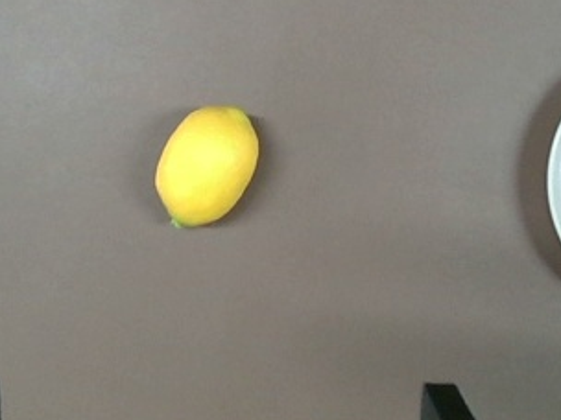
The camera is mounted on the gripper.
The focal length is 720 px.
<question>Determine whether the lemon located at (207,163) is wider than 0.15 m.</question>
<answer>Nope</answer>
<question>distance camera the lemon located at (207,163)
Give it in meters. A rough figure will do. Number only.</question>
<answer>0.47</answer>
